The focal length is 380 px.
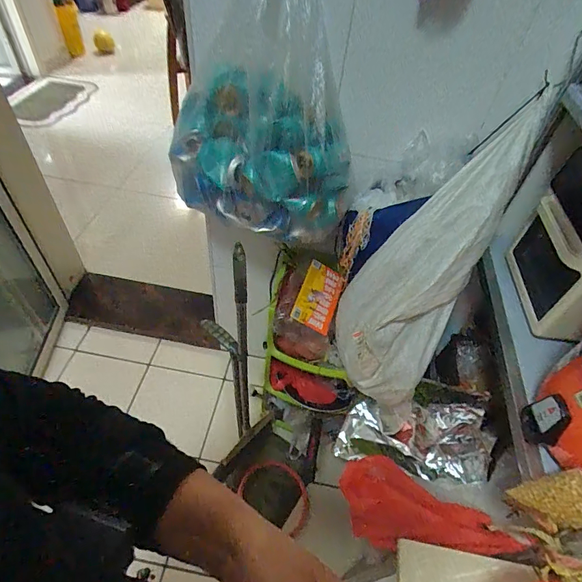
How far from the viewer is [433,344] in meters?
0.785

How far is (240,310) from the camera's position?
0.687 metres

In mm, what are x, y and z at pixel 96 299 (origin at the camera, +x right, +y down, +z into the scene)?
(-827, 37, 1632)

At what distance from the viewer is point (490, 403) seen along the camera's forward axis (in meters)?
0.864

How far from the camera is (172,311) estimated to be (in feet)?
5.305

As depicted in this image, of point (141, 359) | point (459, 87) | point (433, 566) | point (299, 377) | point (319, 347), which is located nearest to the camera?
point (433, 566)

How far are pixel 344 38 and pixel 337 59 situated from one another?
1.48 inches

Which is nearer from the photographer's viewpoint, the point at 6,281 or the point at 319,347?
the point at 319,347

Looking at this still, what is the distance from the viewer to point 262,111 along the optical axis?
0.667 metres

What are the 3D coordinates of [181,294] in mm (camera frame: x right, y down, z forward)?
(-477, 16, 1673)

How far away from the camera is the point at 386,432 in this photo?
100.5cm

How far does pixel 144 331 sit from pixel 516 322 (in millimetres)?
1318

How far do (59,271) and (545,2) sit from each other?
5.798ft

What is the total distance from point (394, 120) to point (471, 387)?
64.8 centimetres

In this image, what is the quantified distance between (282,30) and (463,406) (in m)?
0.853

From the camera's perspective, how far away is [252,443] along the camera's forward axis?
4.384ft

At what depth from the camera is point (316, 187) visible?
74.2cm

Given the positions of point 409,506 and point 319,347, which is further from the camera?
point 319,347

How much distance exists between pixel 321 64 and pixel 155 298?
1222 mm

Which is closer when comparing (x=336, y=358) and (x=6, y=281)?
(x=336, y=358)

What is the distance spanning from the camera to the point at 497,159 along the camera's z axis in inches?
27.38

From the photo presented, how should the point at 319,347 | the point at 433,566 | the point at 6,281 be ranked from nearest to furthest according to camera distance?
the point at 433,566, the point at 319,347, the point at 6,281

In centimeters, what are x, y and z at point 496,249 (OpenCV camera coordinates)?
(47.7, -9.7, 89.4)
